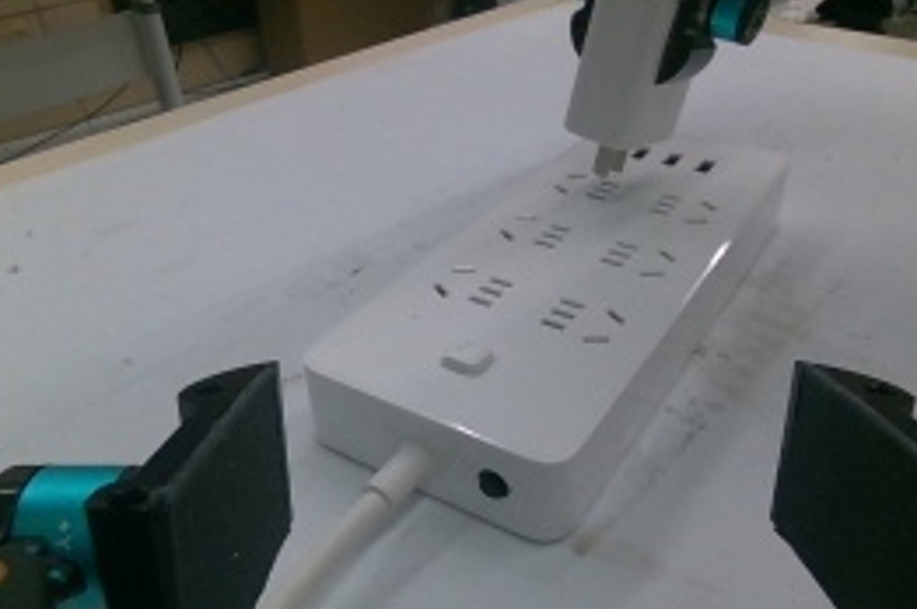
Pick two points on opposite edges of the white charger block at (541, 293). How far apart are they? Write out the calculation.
Real size: about 9.1 cm
Edge pixels: (455, 235), (673, 381)
Apparent size = sqrt((673 - 455)^2 + (381 - 235)^2) = 262 px
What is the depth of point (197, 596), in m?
0.079
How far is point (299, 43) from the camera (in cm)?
241.1
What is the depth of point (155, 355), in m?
0.273
